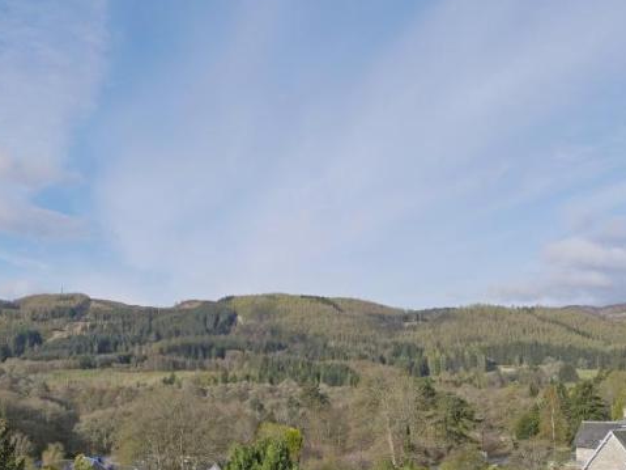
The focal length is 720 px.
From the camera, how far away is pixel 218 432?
217 feet

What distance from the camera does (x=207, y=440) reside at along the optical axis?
213 ft

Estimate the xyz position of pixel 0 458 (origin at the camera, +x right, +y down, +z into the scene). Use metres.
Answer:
(-8.39, 6.06, 18.30)

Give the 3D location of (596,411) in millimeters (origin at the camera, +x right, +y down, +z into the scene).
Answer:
(28171, 18283, 74159)

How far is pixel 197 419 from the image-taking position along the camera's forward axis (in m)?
66.0

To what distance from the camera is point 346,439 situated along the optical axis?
70.4m

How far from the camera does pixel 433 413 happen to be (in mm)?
66377

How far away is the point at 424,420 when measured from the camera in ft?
218

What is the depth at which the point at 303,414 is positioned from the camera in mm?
75567

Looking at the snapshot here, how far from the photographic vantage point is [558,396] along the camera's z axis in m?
77.8

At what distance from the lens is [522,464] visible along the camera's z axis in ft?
205
